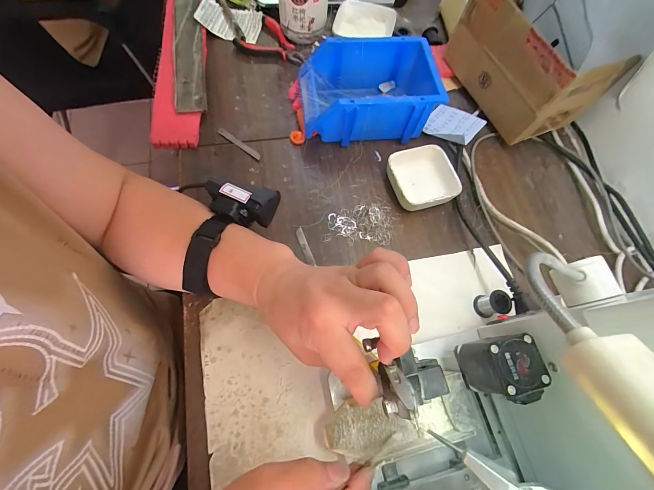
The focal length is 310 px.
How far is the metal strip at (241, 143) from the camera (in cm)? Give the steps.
Edge pixels: (218, 129), (260, 159)
Actual size across the line of sight ≈ 7.4 cm
Apparent size = sqrt((260 - 218)^2 + (159 - 129)^2) = 52 px
Depth = focal length * actual size / apparent size = 310 * 7.4 / 52 = 44.1 cm
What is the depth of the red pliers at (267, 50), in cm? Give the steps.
Edge pixels: (263, 15), (295, 55)
Actual size across the line of sight ≈ 8.3 cm
Apparent size = sqrt((295 - 263)^2 + (55 - 15)^2) = 51 px
Depth = focal length * actual size / apparent size = 310 * 8.3 / 51 = 50.5 cm
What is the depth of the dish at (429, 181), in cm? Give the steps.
Edge pixels: (391, 185), (454, 168)
Actual size across the line of sight ≈ 8.9 cm
Apparent size = sqrt((454 - 391)^2 + (185 - 168)^2) = 65 px
Depth = focal length * actual size / apparent size = 310 * 8.9 / 65 = 42.4 cm
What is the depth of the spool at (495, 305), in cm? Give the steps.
Edge pixels: (473, 307), (512, 299)
Actual size across the line of sight ≈ 4.7 cm
Apparent size = sqrt((512 - 473)^2 + (307 - 299)^2) = 40 px
Depth = focal length * actual size / apparent size = 310 * 4.7 / 40 = 36.4 cm
